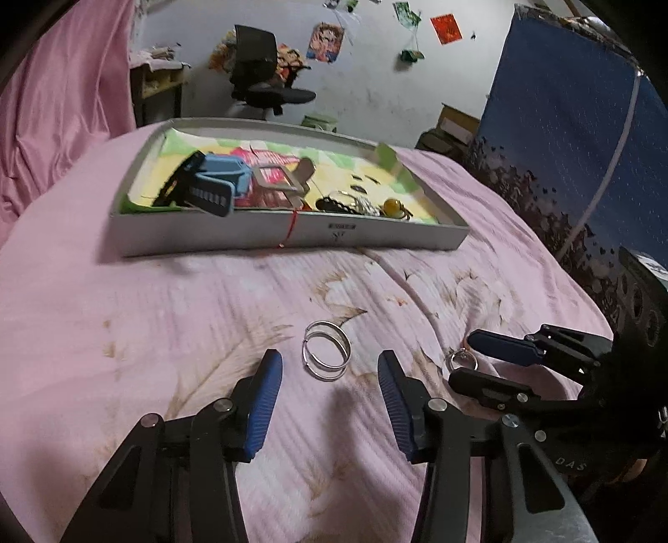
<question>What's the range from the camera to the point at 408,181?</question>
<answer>About 34.4 cm.</answer>
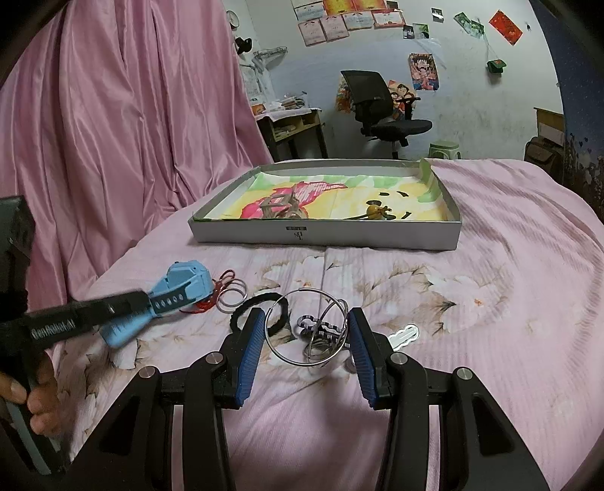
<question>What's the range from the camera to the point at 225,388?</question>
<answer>About 6.3 cm.</answer>
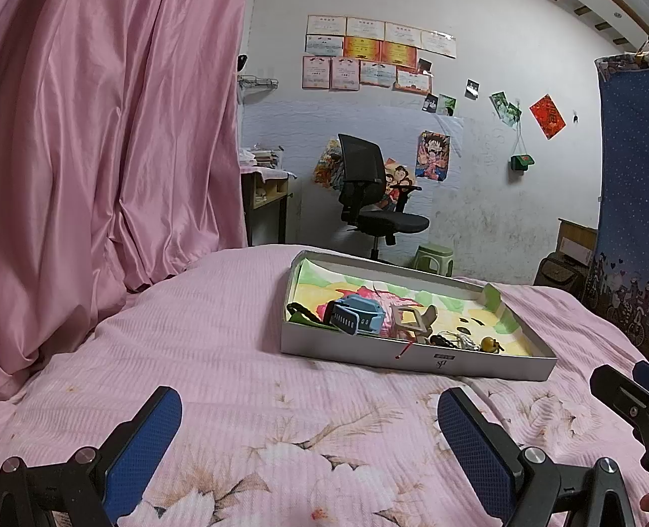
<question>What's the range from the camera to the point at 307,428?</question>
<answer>About 17.6 cm.</answer>
